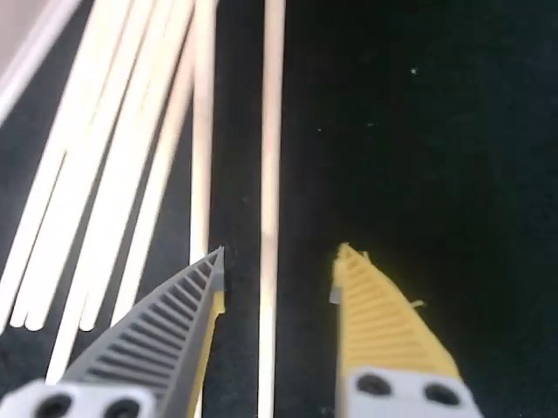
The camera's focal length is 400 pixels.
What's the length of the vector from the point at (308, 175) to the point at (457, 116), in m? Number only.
0.052

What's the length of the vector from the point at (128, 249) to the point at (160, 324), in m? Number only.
0.057

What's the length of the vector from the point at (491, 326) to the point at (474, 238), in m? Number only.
0.034

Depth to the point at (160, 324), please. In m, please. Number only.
0.094

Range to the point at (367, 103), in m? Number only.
0.130

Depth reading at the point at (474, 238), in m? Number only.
0.137

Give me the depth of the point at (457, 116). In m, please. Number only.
0.130

